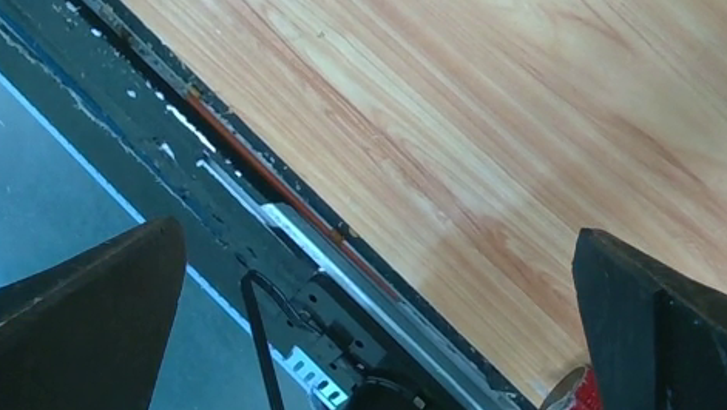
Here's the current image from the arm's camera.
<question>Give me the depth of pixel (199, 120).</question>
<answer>~0.42 metres</answer>
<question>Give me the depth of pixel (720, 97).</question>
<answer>~0.23 metres</answer>
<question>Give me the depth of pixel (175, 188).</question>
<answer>~0.46 metres</answer>
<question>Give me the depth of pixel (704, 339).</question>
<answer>~0.08 metres</answer>
